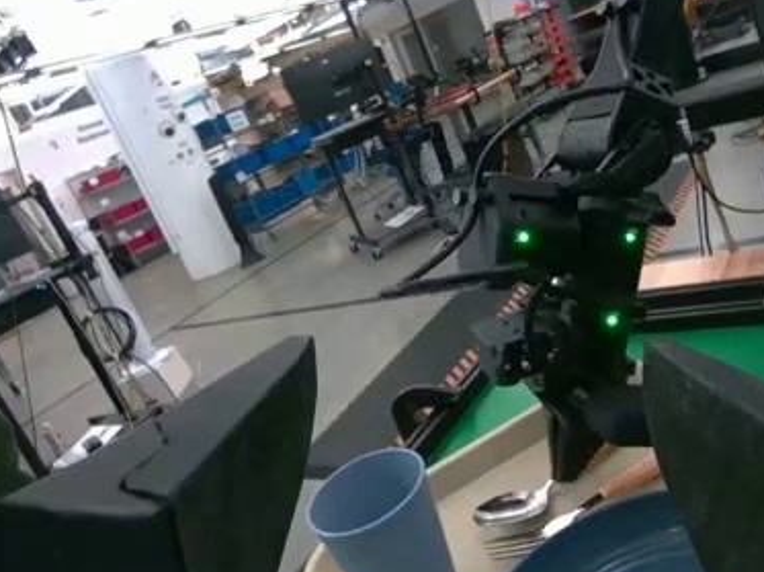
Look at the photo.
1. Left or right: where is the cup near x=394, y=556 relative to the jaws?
left
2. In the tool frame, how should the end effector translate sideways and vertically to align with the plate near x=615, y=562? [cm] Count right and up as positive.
12.6, -31.0
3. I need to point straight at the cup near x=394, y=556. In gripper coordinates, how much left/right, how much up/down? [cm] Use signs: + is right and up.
-2.7, -27.9
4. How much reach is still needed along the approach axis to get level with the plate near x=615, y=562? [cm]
26.4
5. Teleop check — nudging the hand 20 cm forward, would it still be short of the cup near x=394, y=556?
yes
